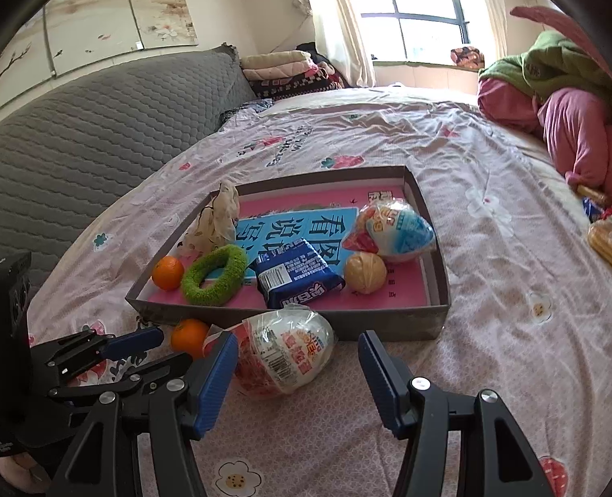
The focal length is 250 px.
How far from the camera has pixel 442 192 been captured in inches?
11.39

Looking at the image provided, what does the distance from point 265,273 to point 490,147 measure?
499 millimetres

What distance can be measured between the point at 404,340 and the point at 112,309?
0.34 metres

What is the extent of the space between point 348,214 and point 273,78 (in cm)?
178.7

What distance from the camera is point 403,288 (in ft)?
0.60

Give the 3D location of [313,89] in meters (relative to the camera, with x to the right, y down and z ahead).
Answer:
(0.060, -1.205, 1.594)

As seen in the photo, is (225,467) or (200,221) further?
(200,221)

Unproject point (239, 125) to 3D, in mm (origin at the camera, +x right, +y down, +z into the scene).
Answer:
(-261, -503, 888)

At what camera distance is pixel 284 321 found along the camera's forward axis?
0.434ft

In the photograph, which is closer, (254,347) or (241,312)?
(254,347)

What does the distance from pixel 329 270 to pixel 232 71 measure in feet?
5.71

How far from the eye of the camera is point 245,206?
365mm

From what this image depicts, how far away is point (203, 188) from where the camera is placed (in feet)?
1.50

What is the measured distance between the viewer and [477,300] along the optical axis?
0.523 ft

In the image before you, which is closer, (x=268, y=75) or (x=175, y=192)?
(x=175, y=192)

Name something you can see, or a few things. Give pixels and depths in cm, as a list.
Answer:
- plastic-wrapped egg-shaped toy (286,352): 12.0 cm

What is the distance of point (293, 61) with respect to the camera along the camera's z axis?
1.45 metres

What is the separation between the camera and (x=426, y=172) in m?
0.34
